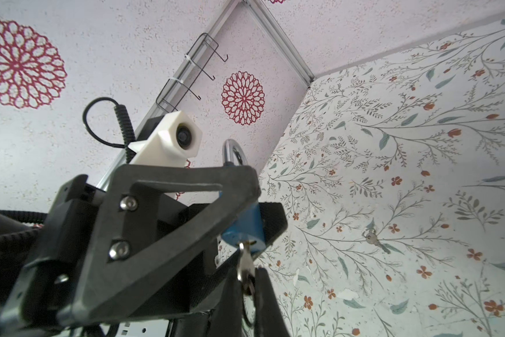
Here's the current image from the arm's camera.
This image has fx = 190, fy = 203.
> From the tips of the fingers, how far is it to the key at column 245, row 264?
0.9 centimeters.
